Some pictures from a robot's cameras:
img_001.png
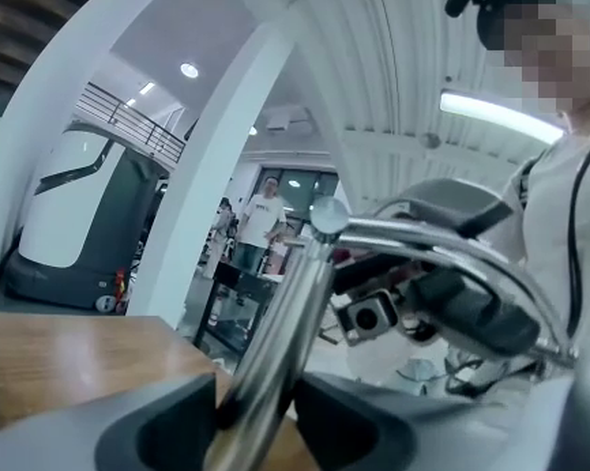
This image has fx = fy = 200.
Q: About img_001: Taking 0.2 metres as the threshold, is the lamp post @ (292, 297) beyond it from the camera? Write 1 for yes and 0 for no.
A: 0
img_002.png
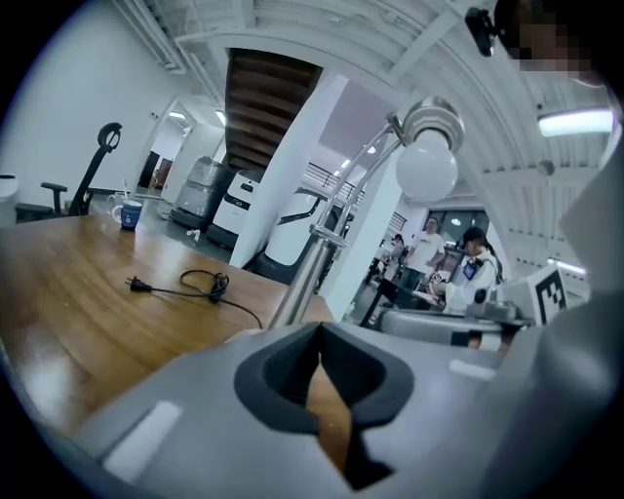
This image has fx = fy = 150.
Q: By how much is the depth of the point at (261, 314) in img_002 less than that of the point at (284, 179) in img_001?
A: 6.66 metres
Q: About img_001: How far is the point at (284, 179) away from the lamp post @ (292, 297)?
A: approx. 7.19 metres
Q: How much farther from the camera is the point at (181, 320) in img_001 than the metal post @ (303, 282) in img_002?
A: 1.09 metres
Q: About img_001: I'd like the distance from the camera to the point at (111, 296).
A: approx. 0.87 metres
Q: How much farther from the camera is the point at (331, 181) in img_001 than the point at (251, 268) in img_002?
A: 4.70 metres
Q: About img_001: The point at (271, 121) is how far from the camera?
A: approx. 5.58 metres
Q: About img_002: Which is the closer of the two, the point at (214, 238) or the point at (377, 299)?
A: the point at (377, 299)
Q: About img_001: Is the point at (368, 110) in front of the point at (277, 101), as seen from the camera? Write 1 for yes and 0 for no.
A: 1
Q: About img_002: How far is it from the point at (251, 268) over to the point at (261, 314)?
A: approx. 1.28 metres
